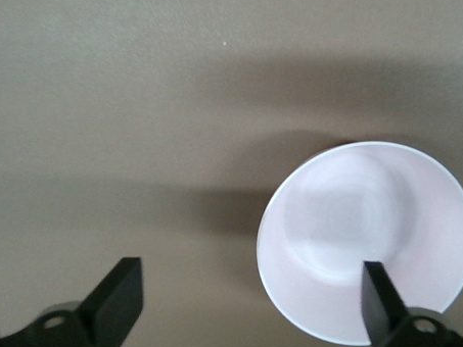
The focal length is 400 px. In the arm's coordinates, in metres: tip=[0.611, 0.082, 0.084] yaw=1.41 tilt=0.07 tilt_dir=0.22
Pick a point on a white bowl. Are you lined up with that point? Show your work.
White bowl: at (381, 202)
Where the gripper would land: (255, 234)
Offset right in the image ≈ 0.081 m
Offset up in the image ≈ 0.003 m
Image right, in the arm's axes = (cos(yaw), sin(yaw)) = (cos(1.41), sin(1.41)) = (0.160, 0.987)
Image up, in the arm's axes = (-sin(yaw), cos(yaw)) = (-0.987, 0.160)
Move = offset right × image right + offset up × image up = 0.081 × (0.160, 0.987) + 0.003 × (-0.987, 0.160) = (0.010, 0.080) m
New position = tip + move = (0.611, 0.082) + (0.010, 0.080) = (0.621, 0.162) m
Distance to move = √(0.010² + 0.080²) = 0.081 m
Lined up (within 0.02 m)? 0.081 ≥ 0.02, so no
